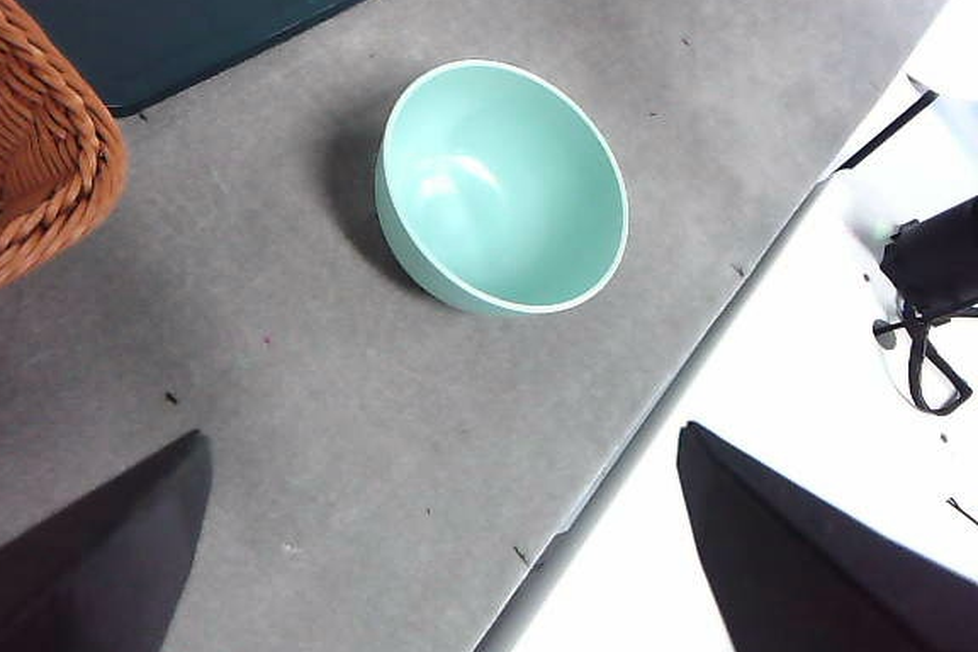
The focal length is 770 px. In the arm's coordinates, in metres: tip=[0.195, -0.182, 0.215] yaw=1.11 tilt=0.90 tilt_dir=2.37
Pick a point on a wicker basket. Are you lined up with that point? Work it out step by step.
Wicker basket: pixel (5, 143)
Where the gripper would land if lowered vertically: (260, 572)
Gap right in the picture ≈ -0.110 m
Gap up in the picture ≈ 0.134 m
Picture right, in the arm's axes = (cos(yaw), sin(yaw)) = (cos(1.11), sin(1.11)) = (0.445, 0.896)
Picture up, in the arm's axes = (-sin(yaw), cos(yaw)) = (-0.896, 0.445)
Move = gap right × picture right + gap up × picture up = -0.110 × (0.445, 0.896) + 0.134 × (-0.896, 0.445) = (-0.169, -0.039) m
New position = tip + move = (0.195, -0.182) + (-0.169, -0.039) = (0.026, -0.221) m
Distance to move = √((-0.169)² + (-0.039)²) = 0.173 m
Lined up (within 0.02 m)? 0.173 ≥ 0.02, so no
